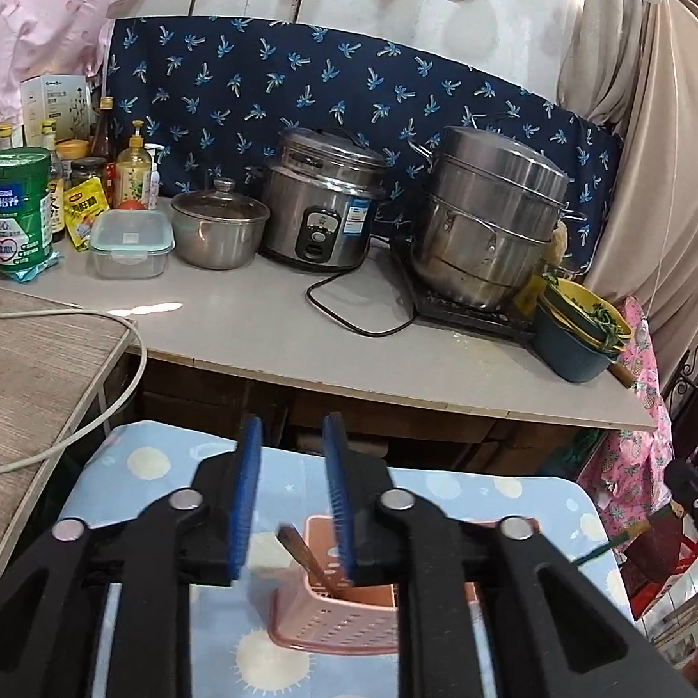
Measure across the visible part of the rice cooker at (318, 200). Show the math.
Real span ~ 22.6 cm
Edges: (264, 182), (372, 219)
Span in pixels = sqrt((372 - 264)**2 + (219 - 182)**2) = 114 px
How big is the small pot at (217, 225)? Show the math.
Real span ~ 17.1 cm
Edges: (172, 223), (265, 223)
Span in pixels = 265 - 172 = 93 px
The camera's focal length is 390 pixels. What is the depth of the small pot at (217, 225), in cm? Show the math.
Depth = focal length * real span / span in pixels = 390 * 17.1 / 93 = 71.7 cm
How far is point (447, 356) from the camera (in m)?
0.63
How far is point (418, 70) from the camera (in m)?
0.77
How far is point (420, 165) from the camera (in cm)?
91.2
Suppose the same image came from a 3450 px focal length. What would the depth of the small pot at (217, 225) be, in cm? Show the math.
Depth = focal length * real span / span in pixels = 3450 * 17.1 / 93 = 634.4 cm
